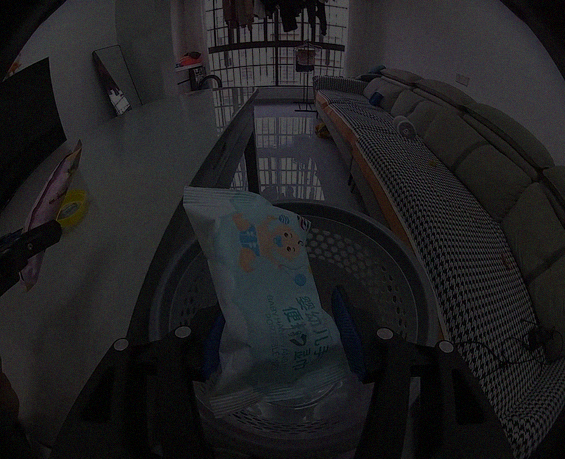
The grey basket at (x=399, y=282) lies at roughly 7.6 inches from the camera.
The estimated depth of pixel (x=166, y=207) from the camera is 8.1 inches.
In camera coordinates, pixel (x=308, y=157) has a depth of 68.2 inches.
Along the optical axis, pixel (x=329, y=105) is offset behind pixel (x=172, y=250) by 53.8 inches.
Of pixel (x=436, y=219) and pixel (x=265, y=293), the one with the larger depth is pixel (x=436, y=219).
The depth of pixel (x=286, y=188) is 56.4 inches.
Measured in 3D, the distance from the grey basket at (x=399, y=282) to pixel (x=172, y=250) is 9.2 inches.
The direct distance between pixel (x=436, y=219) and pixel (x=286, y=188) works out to 40.0 inches.
